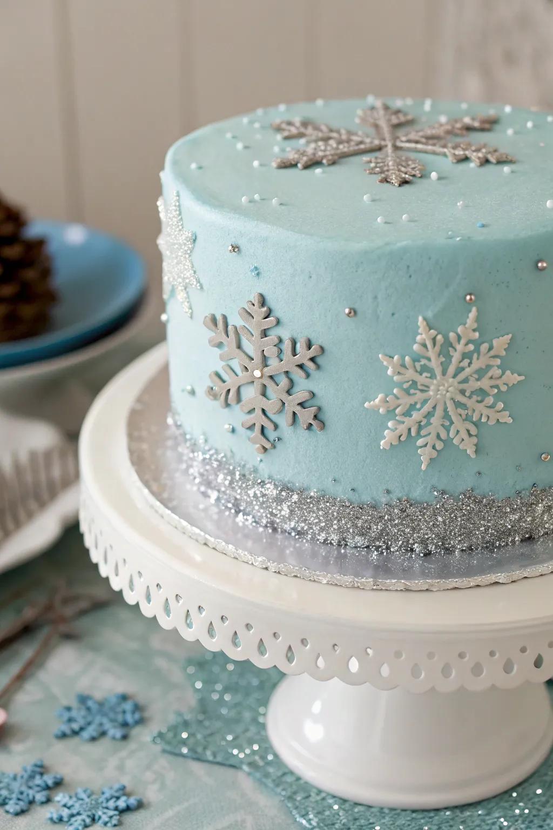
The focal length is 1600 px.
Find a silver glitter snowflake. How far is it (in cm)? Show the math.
Location: (388, 142)
Opposite edges: (283, 138), (514, 159)
Size in the image = sqrt((514 - 283)^2 + (159 - 138)^2) = 232 px
Actual size: about 9.2 cm
Distance = focal length * actual size / size in the image = 1600 * 9.2 / 232 = 63.4 cm
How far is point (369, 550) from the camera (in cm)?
59.3
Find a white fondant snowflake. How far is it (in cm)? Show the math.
Location: (444, 390)
Opposite edges: (383, 448), (511, 335)
Size in the image = sqrt((511 - 383)^2 + (448 - 335)^2) = 171 px
Actual size: about 6.0 cm
Distance = focal length * actual size / size in the image = 1600 * 6.0 / 171 = 56.1 cm
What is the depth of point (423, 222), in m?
0.565
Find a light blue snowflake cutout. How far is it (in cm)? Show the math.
Location: (99, 717)
Opposite edges: (58, 726), (140, 712)
Size in the image = sqrt((140 - 58)^2 + (726 - 712)^2) = 83 px
Actual size: about 3.6 cm
Distance = focal length * actual size / size in the image = 1600 * 3.6 / 83 = 69.4 cm
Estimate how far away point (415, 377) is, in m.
0.563
